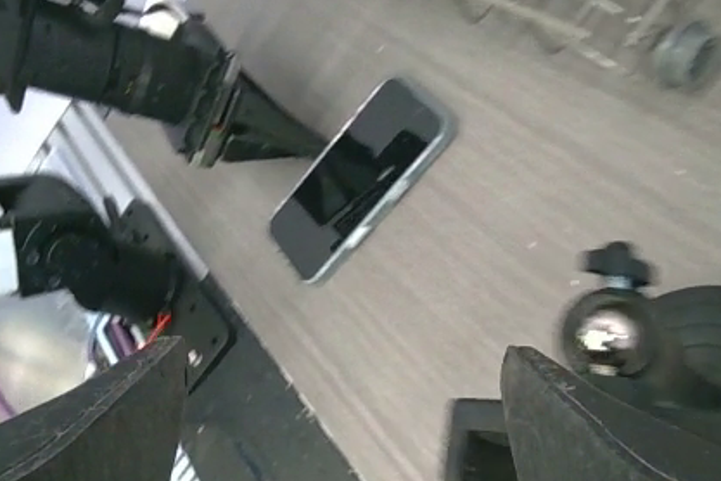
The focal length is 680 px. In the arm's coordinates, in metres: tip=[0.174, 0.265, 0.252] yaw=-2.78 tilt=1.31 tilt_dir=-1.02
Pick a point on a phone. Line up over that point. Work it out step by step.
Phone: pixel (403, 128)
Spot straight below the gripper: (623, 463)
Offset right in the picture: about -0.108 m
Offset up in the picture: about 0.223 m
Picture right, in the arm's axes = (cos(yaw), sin(yaw)) = (cos(-2.78), sin(-2.78)) = (-0.935, -0.354)
Picture up, in the arm's axes = (-sin(yaw), cos(yaw)) = (0.354, -0.935)
Move = offset right * picture right + offset up * picture up = -0.108 * (-0.935, -0.354) + 0.223 * (0.354, -0.935) = (0.180, -0.170) m
New position = tip + move = (0.174, 0.265) + (0.180, -0.170) = (0.354, 0.095) m
Distance to move = sqrt(0.180^2 + (-0.170)^2) = 0.248 m
Lined up already (within 0.02 m)? 0.248 >= 0.02, so no
